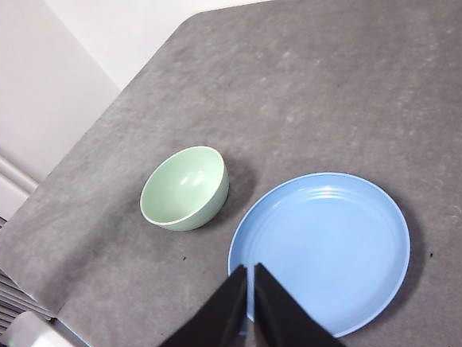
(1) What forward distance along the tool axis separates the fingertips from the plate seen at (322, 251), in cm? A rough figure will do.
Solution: ~24 centimetres.
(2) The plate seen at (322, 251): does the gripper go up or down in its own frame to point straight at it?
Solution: Down.
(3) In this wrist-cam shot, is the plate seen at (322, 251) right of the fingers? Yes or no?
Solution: Yes.
